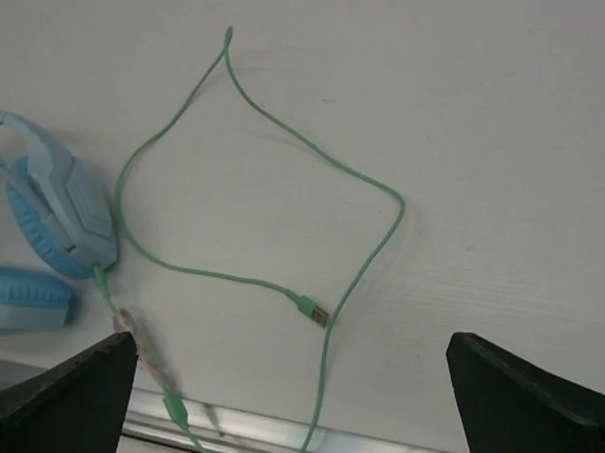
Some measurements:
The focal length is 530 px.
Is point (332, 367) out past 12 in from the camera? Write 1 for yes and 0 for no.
1
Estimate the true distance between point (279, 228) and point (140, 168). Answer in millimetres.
Approximately 159 mm
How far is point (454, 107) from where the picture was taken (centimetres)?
Approximately 43.4 cm
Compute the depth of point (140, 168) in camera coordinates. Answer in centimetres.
Approximately 50.4 cm
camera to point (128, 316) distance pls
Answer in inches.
Approximately 17.5 in
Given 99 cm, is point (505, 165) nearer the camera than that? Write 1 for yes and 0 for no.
1
